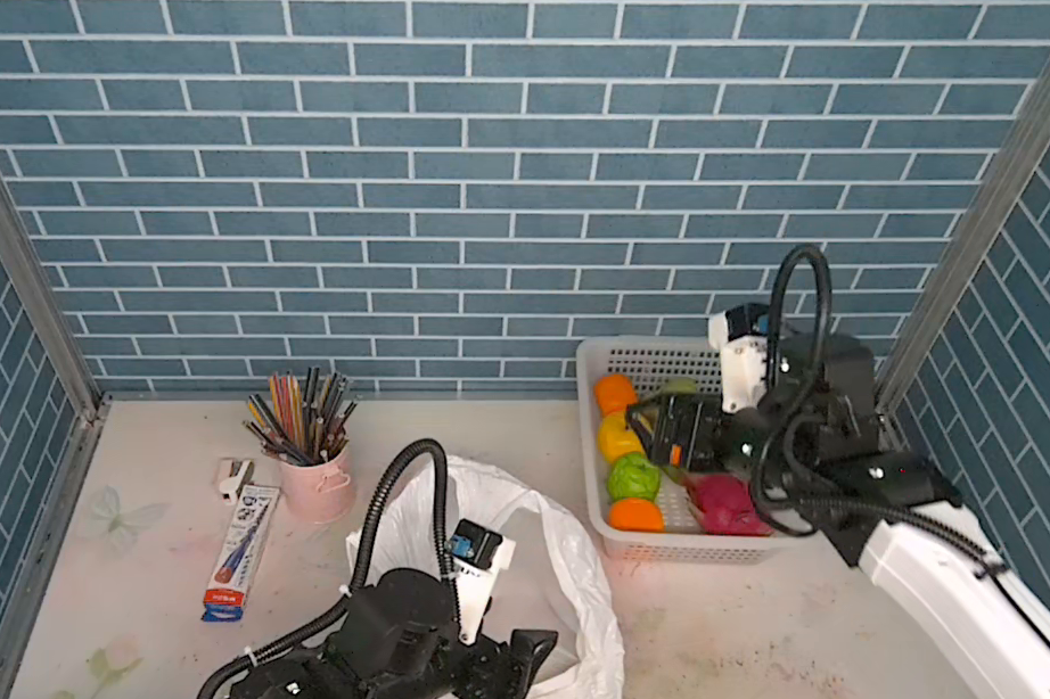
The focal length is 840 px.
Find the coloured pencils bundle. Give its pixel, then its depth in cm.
(287, 414), 103.0 cm
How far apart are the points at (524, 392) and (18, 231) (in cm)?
71.4
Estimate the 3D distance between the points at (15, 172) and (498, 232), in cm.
58.1
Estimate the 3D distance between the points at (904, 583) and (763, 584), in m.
0.50
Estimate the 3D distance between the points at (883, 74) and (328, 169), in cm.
62.5
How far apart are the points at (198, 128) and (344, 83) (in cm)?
17.7
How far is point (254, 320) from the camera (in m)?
1.17
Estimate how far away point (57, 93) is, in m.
0.92
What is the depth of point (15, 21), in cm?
86.6
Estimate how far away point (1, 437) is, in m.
1.05
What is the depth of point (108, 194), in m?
1.01
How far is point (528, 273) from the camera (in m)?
1.10
